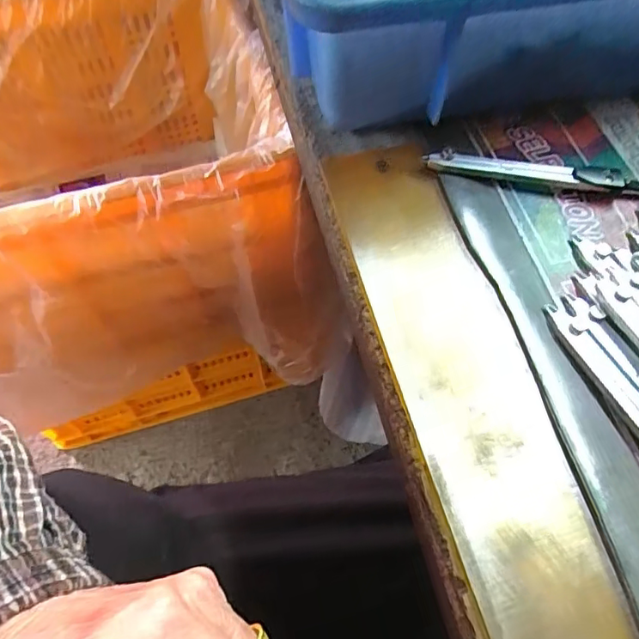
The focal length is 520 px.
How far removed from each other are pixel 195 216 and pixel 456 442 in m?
0.335

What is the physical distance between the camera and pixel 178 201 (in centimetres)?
43.7

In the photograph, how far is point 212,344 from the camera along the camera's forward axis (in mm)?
643

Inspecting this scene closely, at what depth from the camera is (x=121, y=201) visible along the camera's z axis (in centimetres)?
42.5

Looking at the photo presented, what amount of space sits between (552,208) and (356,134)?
108 mm

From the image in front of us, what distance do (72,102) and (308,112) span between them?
50.1 cm

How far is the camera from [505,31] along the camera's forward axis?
0.236m

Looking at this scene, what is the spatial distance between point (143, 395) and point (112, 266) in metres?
0.362

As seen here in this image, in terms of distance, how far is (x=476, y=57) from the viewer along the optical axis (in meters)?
0.247

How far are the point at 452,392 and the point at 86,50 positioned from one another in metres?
0.661

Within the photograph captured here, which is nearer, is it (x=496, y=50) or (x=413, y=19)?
(x=413, y=19)

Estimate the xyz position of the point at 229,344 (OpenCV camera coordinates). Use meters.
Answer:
(-0.112, 0.032, 0.645)

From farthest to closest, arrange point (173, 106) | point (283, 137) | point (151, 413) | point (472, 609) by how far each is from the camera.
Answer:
1. point (151, 413)
2. point (173, 106)
3. point (283, 137)
4. point (472, 609)

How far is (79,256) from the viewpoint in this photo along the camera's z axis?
46.1cm

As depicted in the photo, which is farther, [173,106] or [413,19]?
[173,106]

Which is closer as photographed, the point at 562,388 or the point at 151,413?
the point at 562,388

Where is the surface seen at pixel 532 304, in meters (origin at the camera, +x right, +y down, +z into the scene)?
(0.092, -0.006, 0.220)

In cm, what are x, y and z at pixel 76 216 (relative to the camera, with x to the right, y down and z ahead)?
(-19.4, -8.2, 41.8)

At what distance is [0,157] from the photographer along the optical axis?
0.681 m

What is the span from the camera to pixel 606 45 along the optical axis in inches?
10.20

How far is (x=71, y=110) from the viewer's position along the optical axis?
26.18 inches

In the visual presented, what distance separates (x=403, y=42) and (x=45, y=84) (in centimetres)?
55.8

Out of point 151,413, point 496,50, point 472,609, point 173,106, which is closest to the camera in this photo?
point 472,609
